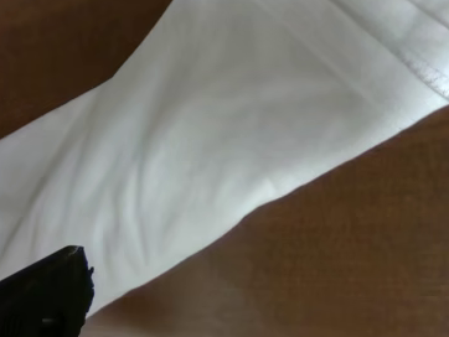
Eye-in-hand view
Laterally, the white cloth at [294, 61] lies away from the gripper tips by 0.7 centimeters right.
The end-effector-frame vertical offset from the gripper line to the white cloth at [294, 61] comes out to 1.9 centimeters up.
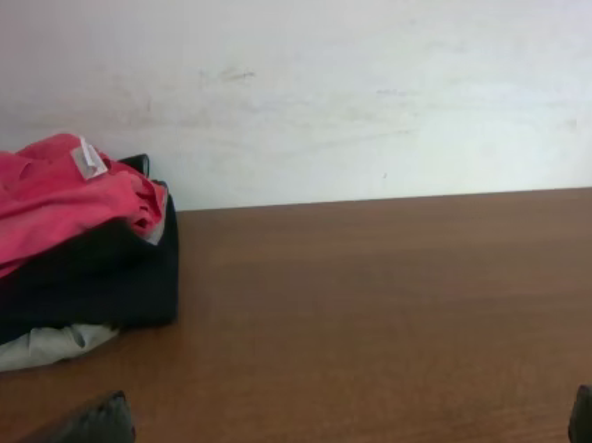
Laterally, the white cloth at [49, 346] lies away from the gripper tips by 23.0 centimeters left.
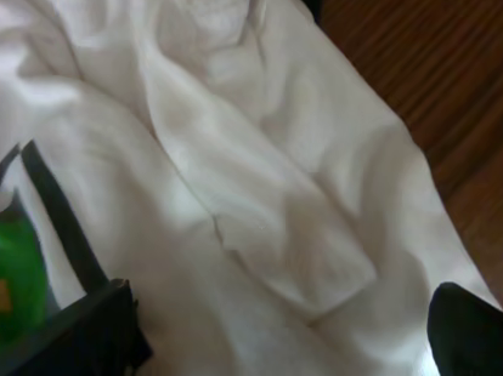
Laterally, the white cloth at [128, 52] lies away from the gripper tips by 4.9 centimeters left.
